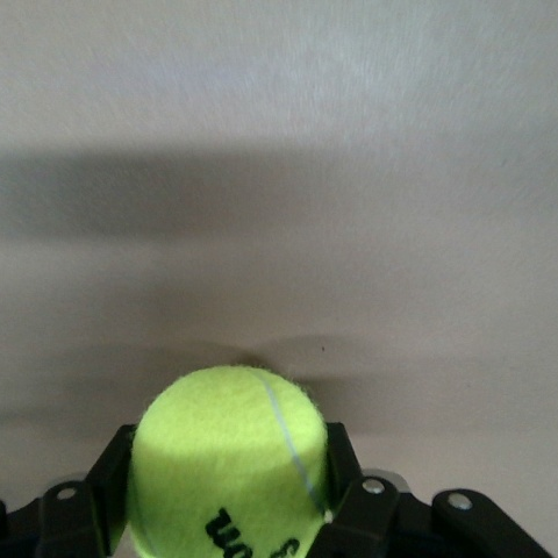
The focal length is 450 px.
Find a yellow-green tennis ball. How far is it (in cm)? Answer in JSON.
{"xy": [229, 467], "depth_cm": 12.2}
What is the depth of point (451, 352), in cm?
17.2
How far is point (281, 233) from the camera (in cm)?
15.7
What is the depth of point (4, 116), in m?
0.145
